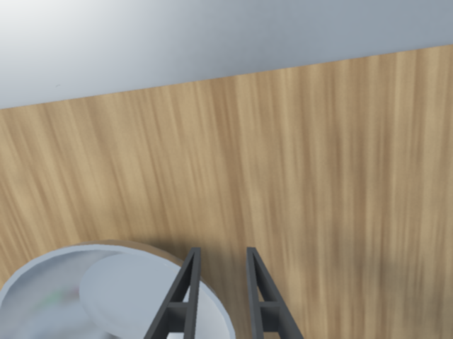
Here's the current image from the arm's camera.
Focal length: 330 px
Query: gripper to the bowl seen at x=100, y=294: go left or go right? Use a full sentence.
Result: Relative to the gripper, the bowl seen at x=100, y=294 is on the left.
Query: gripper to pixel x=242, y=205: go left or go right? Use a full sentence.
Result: Relative to the gripper, pixel x=242, y=205 is on the right.
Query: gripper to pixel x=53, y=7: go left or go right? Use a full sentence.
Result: Relative to the gripper, pixel x=53, y=7 is on the left.
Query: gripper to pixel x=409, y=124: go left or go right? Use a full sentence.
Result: Relative to the gripper, pixel x=409, y=124 is on the right.
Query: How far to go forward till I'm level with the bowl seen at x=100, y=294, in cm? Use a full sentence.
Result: Counting only the direction the gripper points, the bowl seen at x=100, y=294 is ahead of the jaw tips by 6.7 cm.
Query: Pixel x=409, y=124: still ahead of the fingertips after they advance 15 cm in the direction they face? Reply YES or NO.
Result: NO
